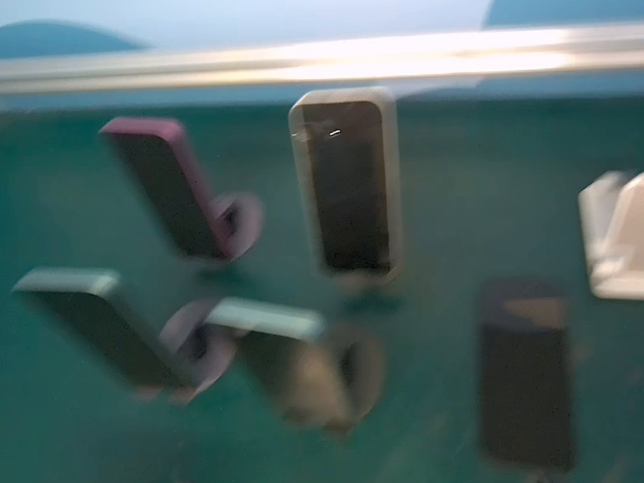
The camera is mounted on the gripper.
Does the dark phone at (x=528, y=437) measure less than 0.1 m from side to side?
yes

Estimate the distance between the camera and the dark phone at (x=528, y=437).
0.32 m

